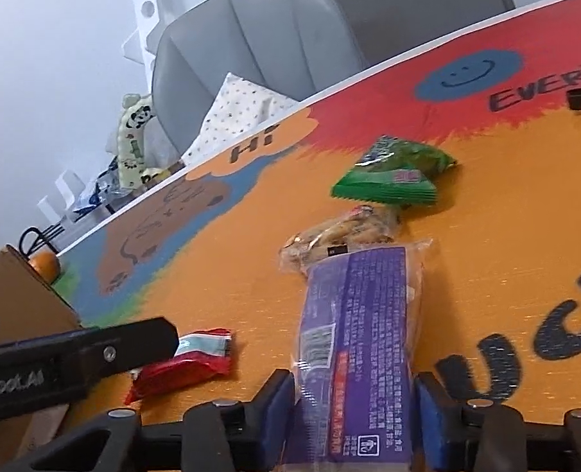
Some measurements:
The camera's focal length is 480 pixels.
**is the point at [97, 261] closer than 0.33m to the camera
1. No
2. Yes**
1

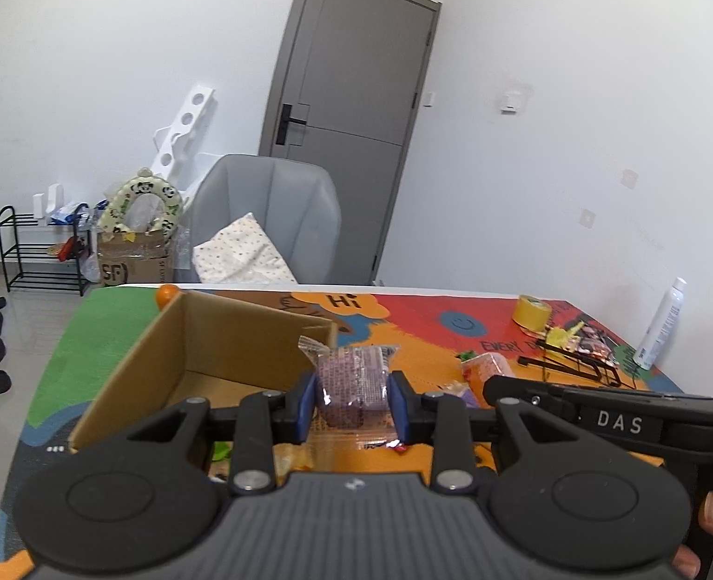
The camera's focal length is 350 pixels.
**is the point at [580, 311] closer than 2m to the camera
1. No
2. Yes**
2

